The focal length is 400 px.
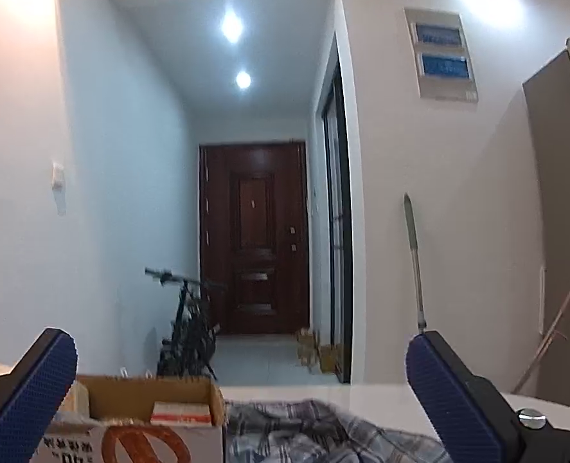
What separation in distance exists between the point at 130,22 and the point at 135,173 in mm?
1003

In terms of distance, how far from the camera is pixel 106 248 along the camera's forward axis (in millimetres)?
1921

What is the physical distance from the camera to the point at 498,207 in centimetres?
168.1

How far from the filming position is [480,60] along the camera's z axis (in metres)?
1.725

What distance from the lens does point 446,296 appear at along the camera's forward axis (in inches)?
64.74

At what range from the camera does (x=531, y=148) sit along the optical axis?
170.5 cm

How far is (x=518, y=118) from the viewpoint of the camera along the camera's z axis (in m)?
1.712

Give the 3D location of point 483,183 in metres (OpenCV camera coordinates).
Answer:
(0.940, -0.214, 1.686)

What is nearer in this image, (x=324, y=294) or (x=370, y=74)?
(x=370, y=74)

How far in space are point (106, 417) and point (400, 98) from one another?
5.679 ft

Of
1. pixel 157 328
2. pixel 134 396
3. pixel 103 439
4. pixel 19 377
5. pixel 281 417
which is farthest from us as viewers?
pixel 157 328

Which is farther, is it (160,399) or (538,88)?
(538,88)

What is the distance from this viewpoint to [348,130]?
1.895 meters

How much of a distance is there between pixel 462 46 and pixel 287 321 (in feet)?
11.039

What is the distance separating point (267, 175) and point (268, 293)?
1323 mm

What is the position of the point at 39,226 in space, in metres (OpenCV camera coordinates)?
(-0.920, -0.015, 1.285)

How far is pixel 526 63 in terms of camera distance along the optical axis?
1.735 m

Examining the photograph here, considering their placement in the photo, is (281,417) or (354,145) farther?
(354,145)

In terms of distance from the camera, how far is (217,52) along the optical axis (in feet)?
9.166

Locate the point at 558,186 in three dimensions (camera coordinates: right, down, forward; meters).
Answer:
(1.295, -0.194, 1.521)

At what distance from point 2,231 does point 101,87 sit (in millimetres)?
1069

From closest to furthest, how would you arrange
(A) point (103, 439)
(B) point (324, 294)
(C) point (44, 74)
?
(A) point (103, 439), (C) point (44, 74), (B) point (324, 294)

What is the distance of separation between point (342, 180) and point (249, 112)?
6.018 feet
